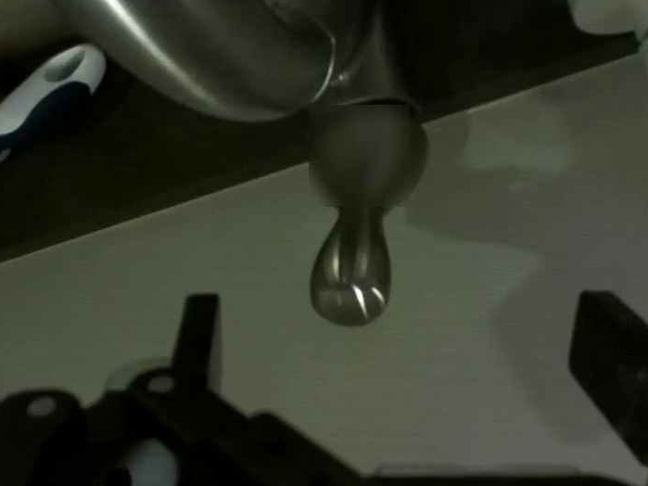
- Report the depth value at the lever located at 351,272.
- 8.3 inches.
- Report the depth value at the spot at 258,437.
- 3.7 inches.
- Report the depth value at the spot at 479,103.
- 15.0 inches.
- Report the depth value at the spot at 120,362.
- 17.0 inches.
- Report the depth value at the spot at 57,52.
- 16.8 inches.
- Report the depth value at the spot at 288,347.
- 15.5 inches.
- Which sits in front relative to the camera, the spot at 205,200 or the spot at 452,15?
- The spot at 452,15.
